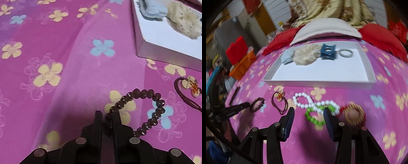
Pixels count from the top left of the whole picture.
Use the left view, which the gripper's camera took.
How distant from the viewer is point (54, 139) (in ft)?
0.41

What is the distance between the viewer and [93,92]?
156mm

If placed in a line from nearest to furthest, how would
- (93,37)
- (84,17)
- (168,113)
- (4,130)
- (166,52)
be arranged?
(4,130), (168,113), (166,52), (93,37), (84,17)

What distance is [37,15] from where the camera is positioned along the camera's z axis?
224mm

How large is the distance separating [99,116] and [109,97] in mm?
48

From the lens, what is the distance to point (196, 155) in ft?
0.41

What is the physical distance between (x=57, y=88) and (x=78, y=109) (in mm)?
36

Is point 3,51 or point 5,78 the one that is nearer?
point 5,78

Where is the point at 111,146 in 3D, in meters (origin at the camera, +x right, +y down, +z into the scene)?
(0.011, 0.067, 0.128)

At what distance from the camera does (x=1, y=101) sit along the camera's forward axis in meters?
0.14

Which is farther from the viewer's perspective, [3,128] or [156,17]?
[156,17]

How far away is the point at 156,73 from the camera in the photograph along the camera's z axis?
181mm

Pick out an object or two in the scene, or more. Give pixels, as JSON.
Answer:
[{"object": "brown bead bracelet", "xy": [151, 109]}]

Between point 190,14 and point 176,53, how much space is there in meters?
0.18

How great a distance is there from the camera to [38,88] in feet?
0.49

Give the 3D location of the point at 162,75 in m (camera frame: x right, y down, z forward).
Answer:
(0.088, -0.009, 0.179)

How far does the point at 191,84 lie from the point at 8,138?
25.7 centimetres

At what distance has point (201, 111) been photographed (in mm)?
156
